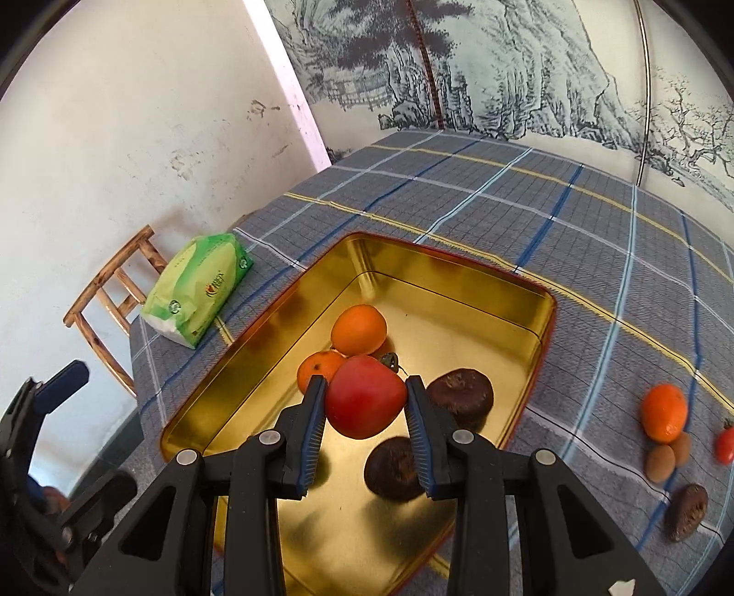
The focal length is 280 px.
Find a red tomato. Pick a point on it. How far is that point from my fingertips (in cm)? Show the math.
Where the fingertips would meet: at (367, 389), depth ≈ 12.9 cm
Red tomato: at (365, 396), depth ≈ 10.3 cm
Forward = object depth - fingertip depth = 10.3 - 12.9 = -2.6 cm
Right of the fingertips ≈ -0.1 cm
Down from the fingertips ≈ -0.5 cm
Distance = sqrt(forward^2 + right^2 + down^2) = sqrt((-2.6)^2 + (-0.1)^2 + (-0.5)^2) = 2.6 cm
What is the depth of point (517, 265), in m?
0.230
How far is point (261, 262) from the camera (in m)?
0.337
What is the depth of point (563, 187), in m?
0.294
